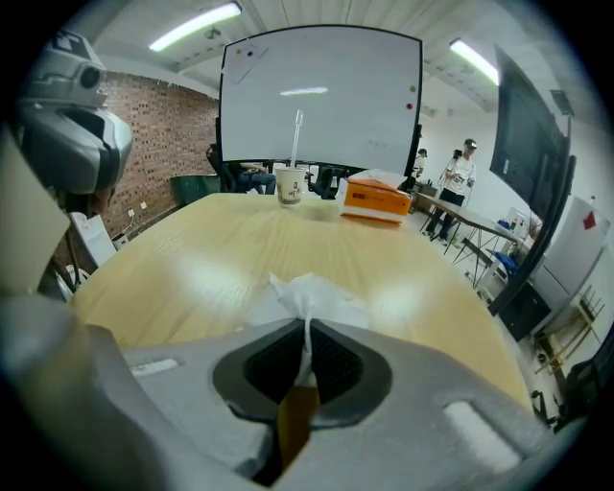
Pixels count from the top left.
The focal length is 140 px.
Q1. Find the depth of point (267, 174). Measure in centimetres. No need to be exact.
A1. 208 cm.

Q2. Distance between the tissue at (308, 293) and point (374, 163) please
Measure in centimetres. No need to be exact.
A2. 83 cm.

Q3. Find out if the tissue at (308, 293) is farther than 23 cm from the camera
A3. No.

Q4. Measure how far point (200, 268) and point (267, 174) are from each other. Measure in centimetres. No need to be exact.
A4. 233 cm.

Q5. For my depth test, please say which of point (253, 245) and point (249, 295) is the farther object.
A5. Point (253, 245).

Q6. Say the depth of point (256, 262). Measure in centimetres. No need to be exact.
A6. 17 cm.

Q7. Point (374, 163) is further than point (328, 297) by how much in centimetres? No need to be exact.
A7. 56 cm.

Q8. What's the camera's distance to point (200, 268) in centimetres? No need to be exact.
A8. 15 cm.

